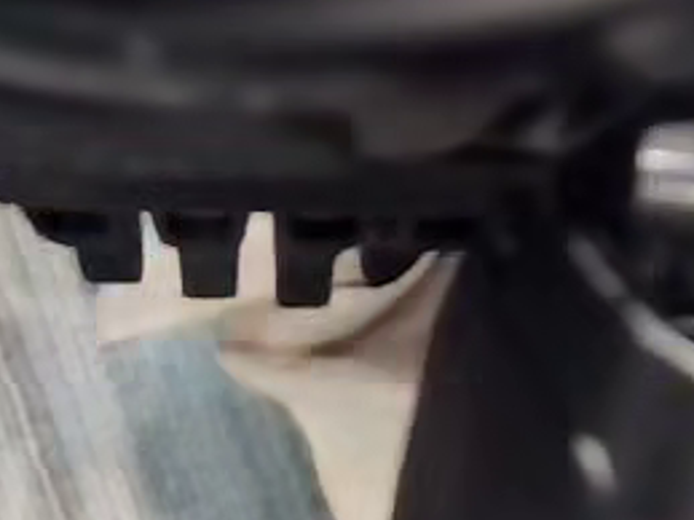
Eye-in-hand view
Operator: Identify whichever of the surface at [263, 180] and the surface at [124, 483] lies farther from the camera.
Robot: surface at [124, 483]
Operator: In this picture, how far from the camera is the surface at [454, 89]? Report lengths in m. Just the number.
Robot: 0.057
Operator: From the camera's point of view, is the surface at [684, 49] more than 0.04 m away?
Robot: yes
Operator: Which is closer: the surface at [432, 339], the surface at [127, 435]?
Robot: surface at [432, 339]
